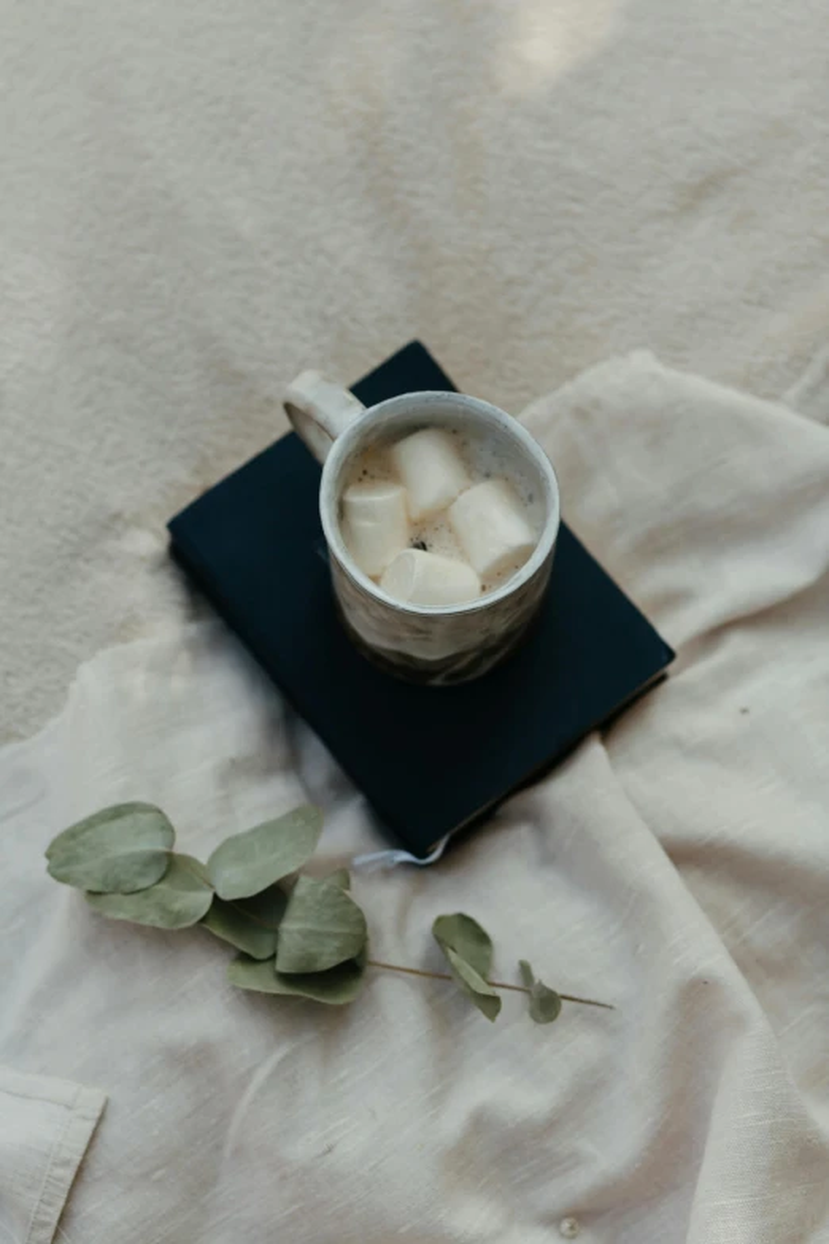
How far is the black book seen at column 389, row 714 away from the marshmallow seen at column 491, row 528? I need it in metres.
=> The distance separating the black book seen at column 389, row 714 and the marshmallow seen at column 491, row 528 is roughly 0.110 metres.
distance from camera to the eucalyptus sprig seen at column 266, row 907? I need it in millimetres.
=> The eucalyptus sprig seen at column 266, row 907 lies at roughly 784 millimetres from the camera.
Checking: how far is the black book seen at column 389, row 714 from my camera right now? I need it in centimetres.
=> Relative to the camera, the black book seen at column 389, row 714 sits at a depth of 81.6 centimetres.
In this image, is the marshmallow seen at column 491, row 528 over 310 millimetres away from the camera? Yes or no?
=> Yes.
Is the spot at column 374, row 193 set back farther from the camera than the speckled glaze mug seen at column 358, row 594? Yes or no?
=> Yes.
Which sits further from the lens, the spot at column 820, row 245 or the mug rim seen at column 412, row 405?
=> Seen from the camera, of the mug rim seen at column 412, row 405 and the spot at column 820, row 245 the further one is the spot at column 820, row 245.
